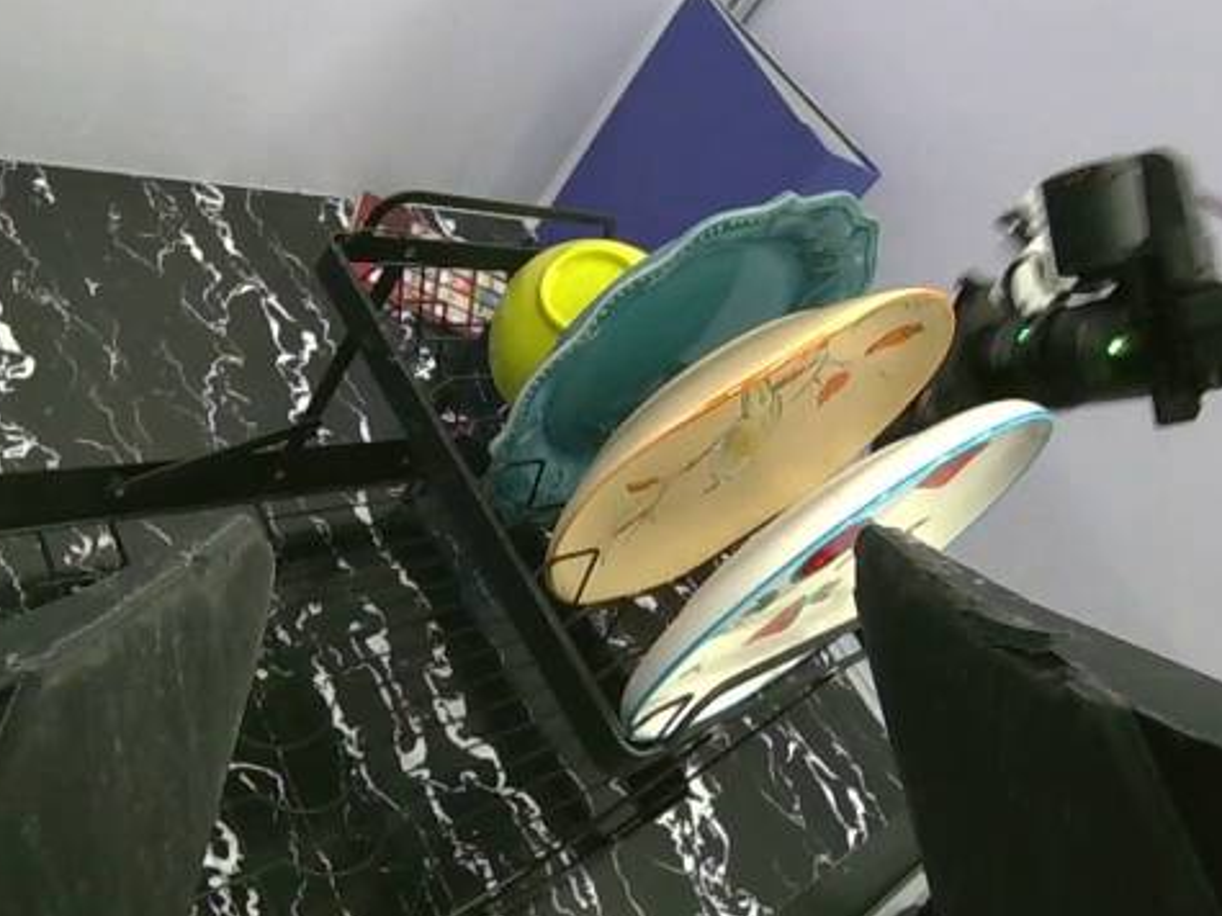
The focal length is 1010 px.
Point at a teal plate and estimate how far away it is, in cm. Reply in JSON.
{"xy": [757, 266], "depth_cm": 42.4}
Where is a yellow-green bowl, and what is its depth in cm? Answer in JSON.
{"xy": [562, 279], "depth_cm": 48.9}
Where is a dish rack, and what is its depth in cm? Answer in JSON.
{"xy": [436, 760], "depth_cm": 59.1}
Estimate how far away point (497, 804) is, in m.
0.594
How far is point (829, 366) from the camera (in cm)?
42.5
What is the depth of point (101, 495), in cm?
52.8
